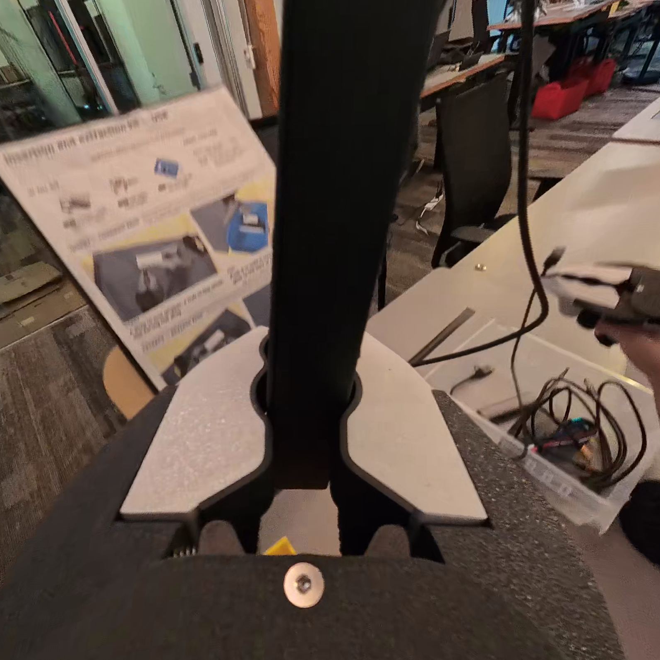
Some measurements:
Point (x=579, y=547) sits 0.47 m from the camera.
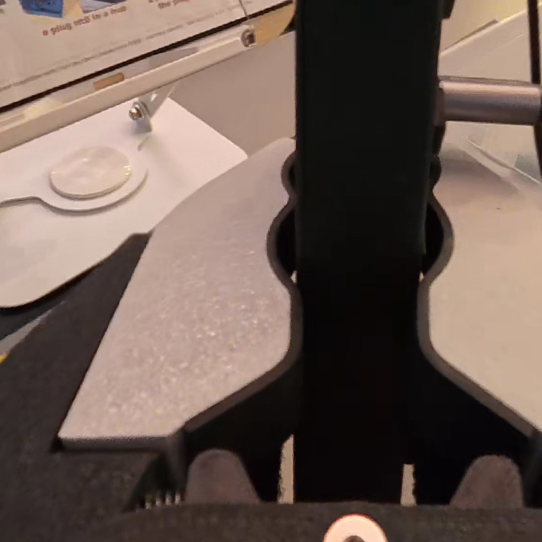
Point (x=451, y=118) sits 0.10 m from the camera.
